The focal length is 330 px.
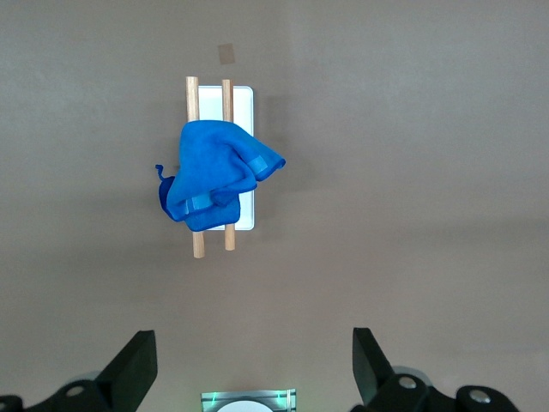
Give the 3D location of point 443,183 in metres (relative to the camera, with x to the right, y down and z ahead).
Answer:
(0.296, -0.047, 0.591)

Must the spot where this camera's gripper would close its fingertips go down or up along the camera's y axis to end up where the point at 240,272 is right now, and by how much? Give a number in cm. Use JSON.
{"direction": "down", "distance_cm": 5.4}

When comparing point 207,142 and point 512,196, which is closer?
point 207,142

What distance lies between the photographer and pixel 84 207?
0.576 metres

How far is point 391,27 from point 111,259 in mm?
621

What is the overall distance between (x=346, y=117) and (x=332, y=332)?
41.0 centimetres

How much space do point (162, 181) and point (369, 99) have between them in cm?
36.6

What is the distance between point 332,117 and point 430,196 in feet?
0.748

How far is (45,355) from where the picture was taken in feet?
2.106

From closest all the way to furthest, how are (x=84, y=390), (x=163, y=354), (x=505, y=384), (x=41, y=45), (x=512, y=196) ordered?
(x=84, y=390) < (x=41, y=45) < (x=512, y=196) < (x=163, y=354) < (x=505, y=384)

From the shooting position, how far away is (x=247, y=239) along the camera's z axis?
0.603 m

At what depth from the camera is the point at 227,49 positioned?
0.525m

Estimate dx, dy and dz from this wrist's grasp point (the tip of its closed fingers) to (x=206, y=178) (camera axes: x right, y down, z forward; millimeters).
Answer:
(-77, -101, 249)

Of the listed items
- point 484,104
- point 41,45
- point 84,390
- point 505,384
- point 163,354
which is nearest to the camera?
point 84,390

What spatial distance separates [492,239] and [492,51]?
0.331m

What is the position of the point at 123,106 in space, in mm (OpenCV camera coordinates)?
(-250, -168, 540)

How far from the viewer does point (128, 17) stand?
509 mm

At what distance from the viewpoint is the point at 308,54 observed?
1.743ft

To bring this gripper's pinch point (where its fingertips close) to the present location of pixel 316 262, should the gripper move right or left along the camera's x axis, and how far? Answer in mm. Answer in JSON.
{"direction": "right", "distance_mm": 83}

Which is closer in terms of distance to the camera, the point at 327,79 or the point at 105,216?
the point at 327,79

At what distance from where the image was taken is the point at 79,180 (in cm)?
56.5

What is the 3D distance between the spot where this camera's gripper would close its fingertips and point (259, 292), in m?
0.474

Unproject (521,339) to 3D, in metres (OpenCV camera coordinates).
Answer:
(0.501, 0.266, 0.675)

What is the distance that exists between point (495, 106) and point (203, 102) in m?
0.492

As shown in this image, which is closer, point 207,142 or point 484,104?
point 207,142

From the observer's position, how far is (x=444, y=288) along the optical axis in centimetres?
64.1

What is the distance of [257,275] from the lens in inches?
24.41
